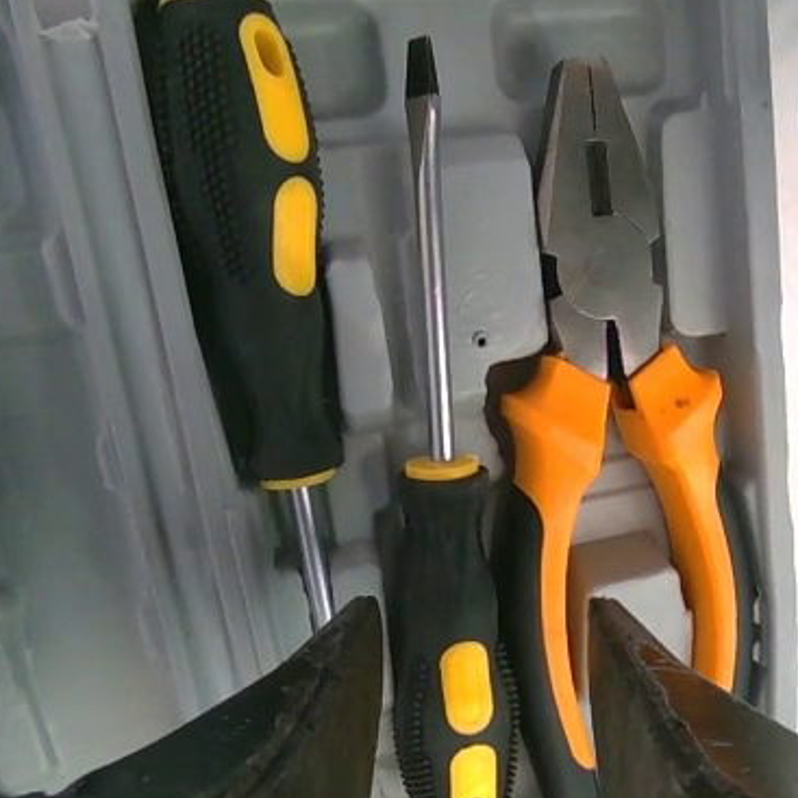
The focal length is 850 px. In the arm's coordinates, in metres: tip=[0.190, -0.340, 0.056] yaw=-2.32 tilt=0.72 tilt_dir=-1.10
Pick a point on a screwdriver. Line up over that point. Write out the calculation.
Screwdriver: at (453, 688)
Where the gripper would land: (456, 590)
Error right in the image ~ -0.001 m
Error up in the image ~ -0.019 m
Image right, in the arm's axes = (cos(yaw), sin(yaw)) = (cos(-2.32), sin(-2.32)) = (-0.681, -0.732)
Image up, in the arm's axes = (-sin(yaw), cos(yaw)) = (0.732, -0.681)
Move = error right * image right + error up * image up = -0.001 * (-0.681, -0.732) + (-0.019) * (0.732, -0.681) = (-0.013, 0.014) m
Target = tip + move = (0.190, -0.340) + (-0.013, 0.014) = (0.177, -0.326) m
Distance to move = sqrt((-0.013)**2 + 0.014**2) = 0.019 m
Lined up already (within 0.02 m)? 0.019 < 0.02, so yes
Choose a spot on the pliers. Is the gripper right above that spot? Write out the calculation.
Pliers: at (607, 362)
Where the gripper would land: (456, 590)
Error right in the image ~ 0.033 m
Error up in the image ~ 0.043 m
Image right, in the arm's axes = (cos(yaw), sin(yaw)) = (cos(-2.32), sin(-2.32)) = (-0.681, -0.732)
Image up, in the arm's axes = (-sin(yaw), cos(yaw)) = (0.732, -0.681)
Move = error right * image right + error up * image up = 0.033 * (-0.681, -0.732) + 0.043 * (0.732, -0.681) = (0.009, -0.053) m
Target = tip + move = (0.190, -0.340) + (0.009, -0.053) = (0.199, -0.393) m
Distance to move = sqrt(0.009**2 + (-0.053)**2) = 0.054 m
Lined up (within 0.02 m)? 0.054 >= 0.02, so no
